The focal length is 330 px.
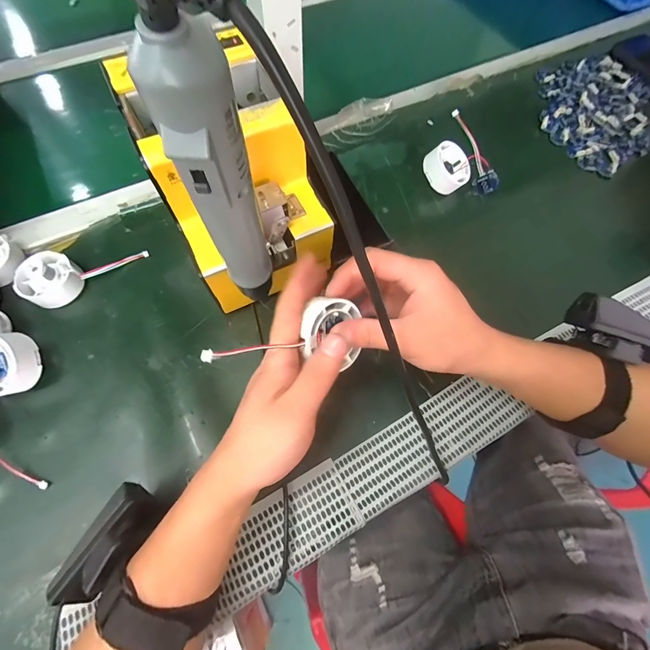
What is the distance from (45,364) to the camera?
0.316 m

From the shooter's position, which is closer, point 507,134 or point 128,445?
point 128,445

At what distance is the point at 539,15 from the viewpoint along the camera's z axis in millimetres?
744

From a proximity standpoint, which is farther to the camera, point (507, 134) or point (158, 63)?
point (507, 134)

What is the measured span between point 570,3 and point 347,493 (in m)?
1.014

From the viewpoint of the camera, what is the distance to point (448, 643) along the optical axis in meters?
0.340

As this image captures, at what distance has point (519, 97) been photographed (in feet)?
1.589

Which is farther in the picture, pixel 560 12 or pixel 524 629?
pixel 560 12

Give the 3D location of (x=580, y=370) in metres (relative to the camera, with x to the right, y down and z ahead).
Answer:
(0.192, 0.035, 0.249)

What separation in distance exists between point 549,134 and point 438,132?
0.159 m

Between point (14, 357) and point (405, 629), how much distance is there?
18.69 inches

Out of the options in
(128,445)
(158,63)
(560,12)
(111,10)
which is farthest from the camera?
(111,10)

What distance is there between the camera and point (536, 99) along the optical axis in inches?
19.40

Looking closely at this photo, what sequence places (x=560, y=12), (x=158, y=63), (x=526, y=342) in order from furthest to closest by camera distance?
(x=560, y=12) → (x=526, y=342) → (x=158, y=63)

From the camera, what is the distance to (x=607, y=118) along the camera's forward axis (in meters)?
0.472

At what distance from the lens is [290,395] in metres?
0.199

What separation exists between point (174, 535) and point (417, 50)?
55.79 inches

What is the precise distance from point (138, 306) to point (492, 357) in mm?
330

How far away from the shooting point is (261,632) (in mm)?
719

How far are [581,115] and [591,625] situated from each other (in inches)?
24.84

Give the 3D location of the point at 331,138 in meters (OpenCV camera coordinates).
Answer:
(0.008, -0.245, 0.435)

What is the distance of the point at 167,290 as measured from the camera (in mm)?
347

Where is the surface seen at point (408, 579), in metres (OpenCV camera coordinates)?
(0.098, 0.299, 0.388)
